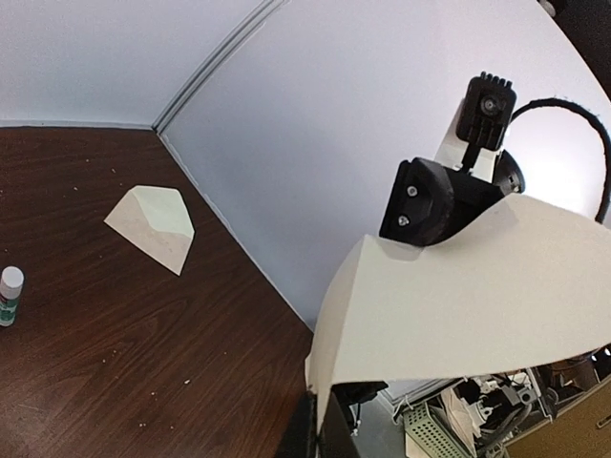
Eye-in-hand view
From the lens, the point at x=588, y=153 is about 54.2 centimetres away.
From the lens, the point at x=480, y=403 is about 113.7 centimetres away.
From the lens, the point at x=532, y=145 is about 58.4 centimetres away.
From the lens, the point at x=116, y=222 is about 47.0 centimetres away.
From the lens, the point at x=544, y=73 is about 53.4 centimetres away.
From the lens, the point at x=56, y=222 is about 36.6 centimetres away.
